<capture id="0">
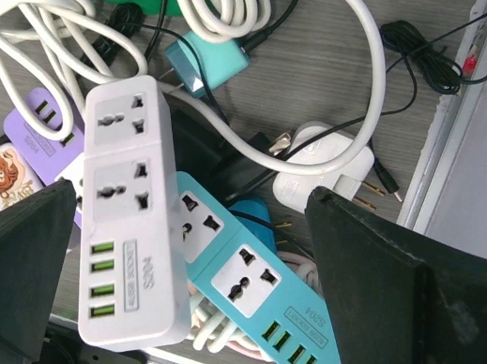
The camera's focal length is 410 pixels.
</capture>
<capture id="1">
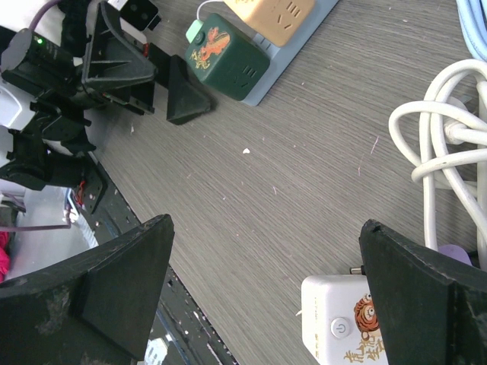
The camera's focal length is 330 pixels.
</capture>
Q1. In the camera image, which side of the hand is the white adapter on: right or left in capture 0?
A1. left

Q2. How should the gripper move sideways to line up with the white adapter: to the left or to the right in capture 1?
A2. right

